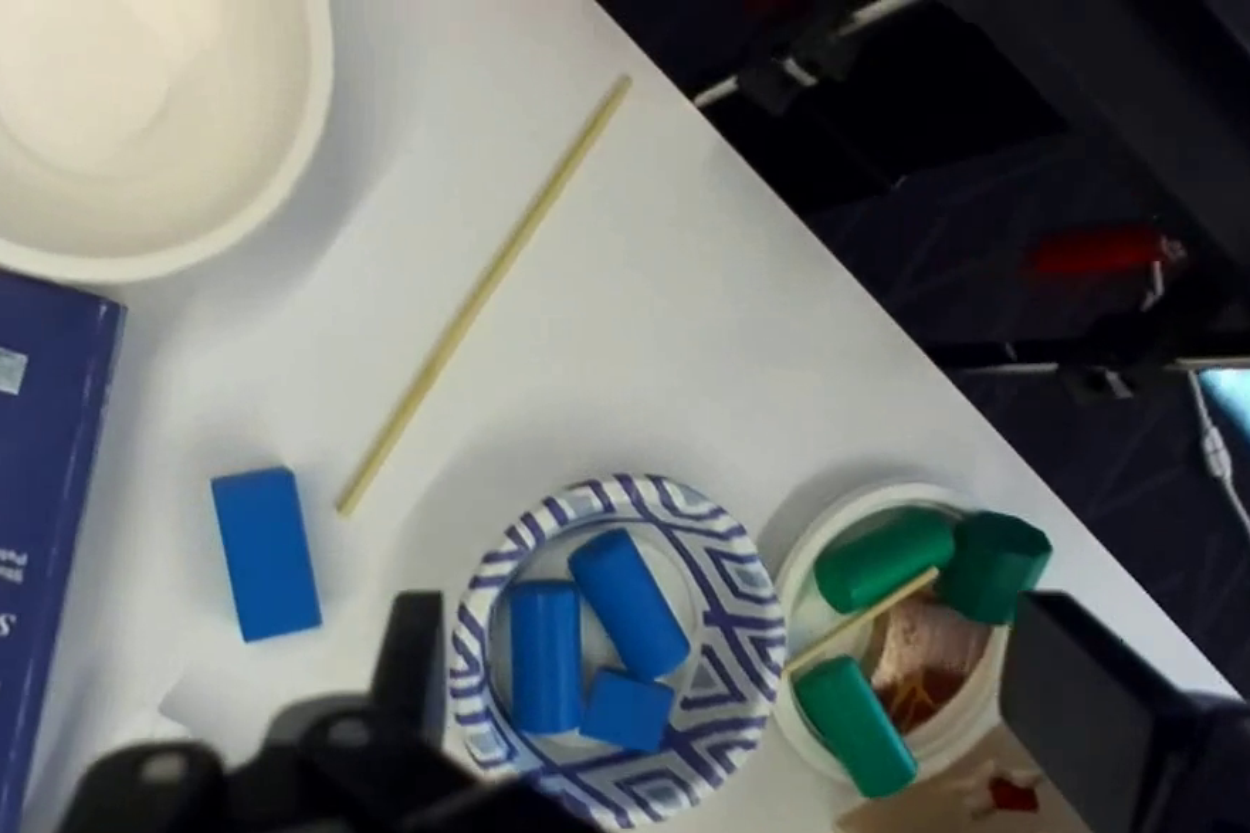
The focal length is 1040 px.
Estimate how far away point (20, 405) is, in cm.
35.0
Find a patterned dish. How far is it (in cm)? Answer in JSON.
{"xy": [615, 785], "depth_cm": 46.5}
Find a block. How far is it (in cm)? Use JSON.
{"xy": [256, 494], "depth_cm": 39.7}
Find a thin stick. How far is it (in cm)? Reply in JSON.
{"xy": [490, 281], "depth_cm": 43.9}
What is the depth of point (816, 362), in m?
0.493
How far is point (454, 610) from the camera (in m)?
0.456
